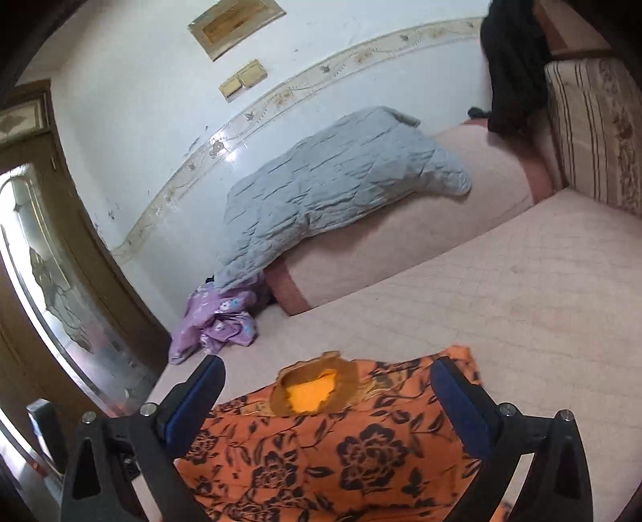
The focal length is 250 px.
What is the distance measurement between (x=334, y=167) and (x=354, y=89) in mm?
403

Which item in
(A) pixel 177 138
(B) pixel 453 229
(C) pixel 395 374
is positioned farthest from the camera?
(A) pixel 177 138

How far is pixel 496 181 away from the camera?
395mm

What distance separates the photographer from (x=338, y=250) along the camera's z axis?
52.8 centimetres

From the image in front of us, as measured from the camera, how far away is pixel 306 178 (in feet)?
1.554

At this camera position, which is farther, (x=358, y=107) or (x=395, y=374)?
(x=358, y=107)

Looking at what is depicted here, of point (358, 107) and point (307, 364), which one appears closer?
point (307, 364)

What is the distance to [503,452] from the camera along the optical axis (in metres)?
0.044

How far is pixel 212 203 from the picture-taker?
83.2 centimetres

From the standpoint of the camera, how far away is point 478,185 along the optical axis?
1.333ft

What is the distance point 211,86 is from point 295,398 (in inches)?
38.60

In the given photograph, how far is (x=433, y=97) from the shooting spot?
55.4 centimetres

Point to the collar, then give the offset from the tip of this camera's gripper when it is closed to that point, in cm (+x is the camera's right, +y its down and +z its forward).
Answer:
(317, 390), offset (-1.2, 11.5, 19.5)

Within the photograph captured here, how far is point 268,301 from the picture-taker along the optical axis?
692mm

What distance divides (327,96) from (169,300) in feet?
3.938

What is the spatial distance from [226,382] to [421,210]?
21.46 inches

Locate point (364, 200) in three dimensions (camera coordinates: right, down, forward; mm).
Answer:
(73, -150, 434)

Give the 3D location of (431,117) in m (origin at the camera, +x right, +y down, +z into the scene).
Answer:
(0.333, -0.516, 0.590)
